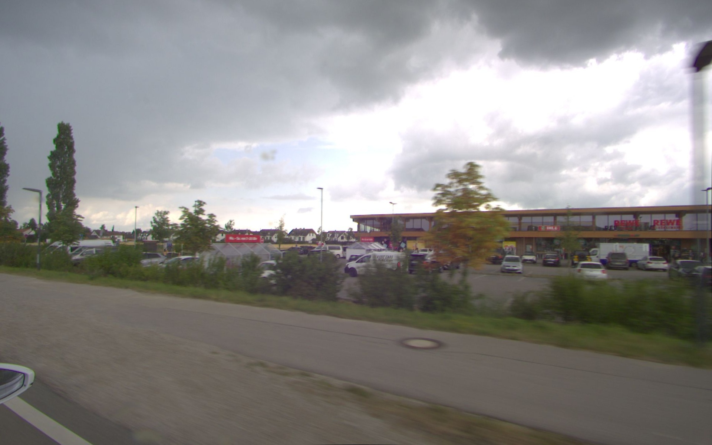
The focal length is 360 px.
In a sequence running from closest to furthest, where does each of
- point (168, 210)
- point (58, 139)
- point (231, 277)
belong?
point (231, 277) → point (58, 139) → point (168, 210)

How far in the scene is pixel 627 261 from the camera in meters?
36.5

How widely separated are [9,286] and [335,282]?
11222 millimetres

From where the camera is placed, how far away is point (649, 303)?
8.06 m

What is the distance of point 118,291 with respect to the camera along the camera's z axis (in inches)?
452

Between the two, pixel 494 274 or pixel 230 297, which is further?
pixel 494 274

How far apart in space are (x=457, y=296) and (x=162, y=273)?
562 inches

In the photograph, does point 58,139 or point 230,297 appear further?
point 58,139

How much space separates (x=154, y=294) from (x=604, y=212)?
6821 cm

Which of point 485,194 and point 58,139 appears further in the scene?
point 58,139

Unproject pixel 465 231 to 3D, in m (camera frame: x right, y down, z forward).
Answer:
(3.50, 0.06, 11.71)

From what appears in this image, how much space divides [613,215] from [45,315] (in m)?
72.3

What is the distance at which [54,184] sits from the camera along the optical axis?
49.9 meters

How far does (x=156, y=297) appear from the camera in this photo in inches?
406

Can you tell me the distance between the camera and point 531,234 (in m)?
58.7

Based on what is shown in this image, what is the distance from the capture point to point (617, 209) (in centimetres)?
5807

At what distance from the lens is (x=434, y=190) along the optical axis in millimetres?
12992

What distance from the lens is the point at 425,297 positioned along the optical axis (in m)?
11.7

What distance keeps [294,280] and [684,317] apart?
1084 cm

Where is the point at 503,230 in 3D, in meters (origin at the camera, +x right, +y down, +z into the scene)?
(4.67, 0.03, 11.57)

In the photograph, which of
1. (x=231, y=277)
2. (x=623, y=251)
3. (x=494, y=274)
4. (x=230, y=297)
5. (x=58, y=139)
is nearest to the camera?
(x=230, y=297)

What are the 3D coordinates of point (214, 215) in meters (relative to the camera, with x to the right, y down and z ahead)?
(-7.80, -0.73, 19.97)

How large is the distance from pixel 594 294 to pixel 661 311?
1248mm
